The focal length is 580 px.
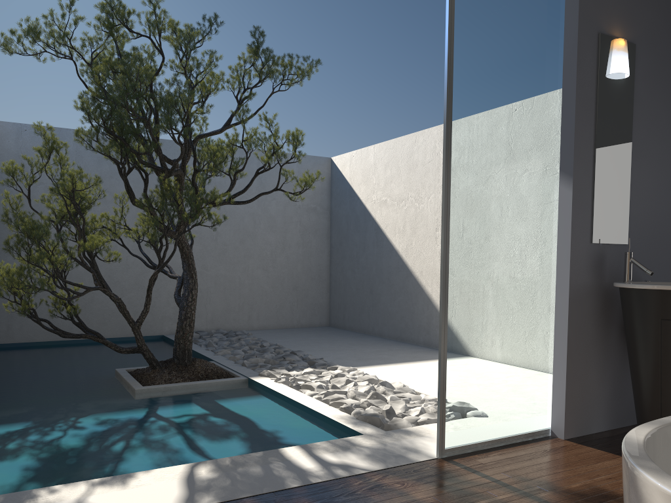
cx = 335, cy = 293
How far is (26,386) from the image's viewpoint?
512cm

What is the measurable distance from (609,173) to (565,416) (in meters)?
1.53

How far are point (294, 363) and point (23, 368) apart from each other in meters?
2.77

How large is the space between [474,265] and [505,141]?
2.45 feet

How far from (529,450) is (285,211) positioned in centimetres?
641

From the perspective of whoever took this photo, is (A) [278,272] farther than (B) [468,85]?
Yes

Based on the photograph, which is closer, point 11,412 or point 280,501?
point 280,501

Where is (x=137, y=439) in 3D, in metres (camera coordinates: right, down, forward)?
(-1.24, 0.92, 3.64)

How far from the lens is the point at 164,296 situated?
8221mm

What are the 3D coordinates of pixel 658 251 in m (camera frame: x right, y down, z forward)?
(2.20, -0.28, 3.94)

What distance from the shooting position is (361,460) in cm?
317

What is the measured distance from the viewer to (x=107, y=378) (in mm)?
5490

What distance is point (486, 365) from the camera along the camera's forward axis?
3366 mm

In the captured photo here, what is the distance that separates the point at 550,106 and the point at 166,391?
3.68 m

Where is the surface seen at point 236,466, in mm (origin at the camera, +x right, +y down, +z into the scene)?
(-520, 913, 3054)

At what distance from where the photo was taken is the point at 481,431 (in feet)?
11.1

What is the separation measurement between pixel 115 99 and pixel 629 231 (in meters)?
3.77

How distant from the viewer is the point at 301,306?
9.30 metres

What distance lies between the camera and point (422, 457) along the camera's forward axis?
322cm

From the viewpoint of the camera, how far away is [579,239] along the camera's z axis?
3.53m

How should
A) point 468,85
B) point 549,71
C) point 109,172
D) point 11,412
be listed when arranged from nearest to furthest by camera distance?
point 468,85
point 549,71
point 11,412
point 109,172

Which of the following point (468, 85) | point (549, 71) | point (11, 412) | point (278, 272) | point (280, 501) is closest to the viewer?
point (280, 501)

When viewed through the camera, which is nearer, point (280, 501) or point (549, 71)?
point (280, 501)
